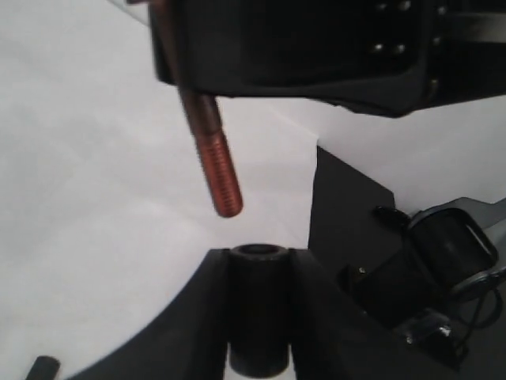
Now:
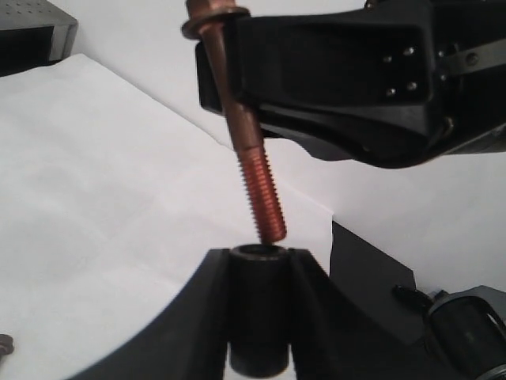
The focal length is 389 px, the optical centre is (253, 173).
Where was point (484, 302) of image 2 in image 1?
[464, 213]
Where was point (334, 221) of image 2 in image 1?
[318, 146]
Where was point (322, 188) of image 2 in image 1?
[303, 113]
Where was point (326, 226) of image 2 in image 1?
[307, 153]
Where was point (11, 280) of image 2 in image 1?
out of view
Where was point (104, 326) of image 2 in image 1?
[82, 255]
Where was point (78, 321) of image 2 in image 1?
[54, 250]
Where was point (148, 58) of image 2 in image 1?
out of view
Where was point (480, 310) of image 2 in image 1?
[459, 221]
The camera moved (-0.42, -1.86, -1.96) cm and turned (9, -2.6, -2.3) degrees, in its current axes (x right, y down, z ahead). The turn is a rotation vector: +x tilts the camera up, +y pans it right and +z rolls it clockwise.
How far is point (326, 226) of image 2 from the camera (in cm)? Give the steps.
Match in image 1: (307, 153)
Lens distortion: small
With the camera's turn undone = (307, 153) rotated by (-9, 2.6, 2.3) degrees = (325, 217)
Shift in y = 217 − 226 = -9 px, too small to triangulate
Depth by eye ≈ 69.2 cm
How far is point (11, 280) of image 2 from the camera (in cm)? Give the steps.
Match in image 1: out of view, so can't triangulate
Depth by eye ≈ 35.2 cm
